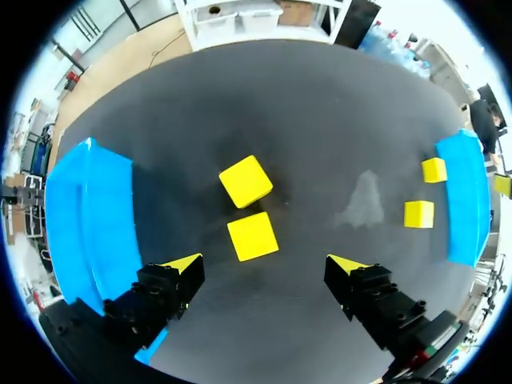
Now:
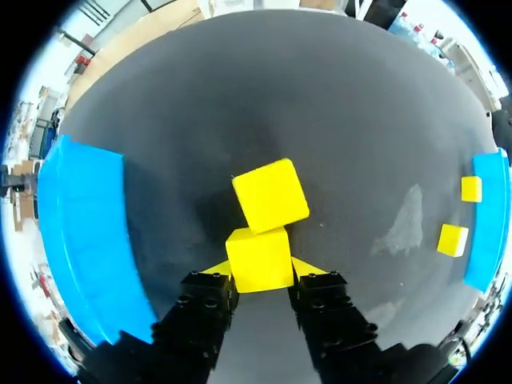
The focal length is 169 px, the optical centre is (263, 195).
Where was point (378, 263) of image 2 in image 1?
[342, 236]
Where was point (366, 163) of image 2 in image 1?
[318, 157]
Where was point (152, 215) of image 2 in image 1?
[157, 206]
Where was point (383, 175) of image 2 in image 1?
[335, 165]
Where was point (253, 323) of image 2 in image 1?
[241, 296]
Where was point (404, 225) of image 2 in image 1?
[361, 203]
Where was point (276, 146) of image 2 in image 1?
[249, 150]
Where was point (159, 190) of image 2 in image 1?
[163, 185]
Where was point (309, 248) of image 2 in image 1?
[279, 222]
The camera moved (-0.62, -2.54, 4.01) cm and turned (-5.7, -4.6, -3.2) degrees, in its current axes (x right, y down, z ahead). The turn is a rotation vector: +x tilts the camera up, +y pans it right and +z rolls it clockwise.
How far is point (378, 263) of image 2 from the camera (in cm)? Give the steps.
In image 1: (342, 236)
Lens distortion: too large to triangulate
Estimated depth ≈ 10.6 cm
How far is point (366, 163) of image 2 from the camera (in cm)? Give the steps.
In image 1: (318, 157)
Lens distortion: too large to triangulate
Estimated depth ≈ 10.4 cm
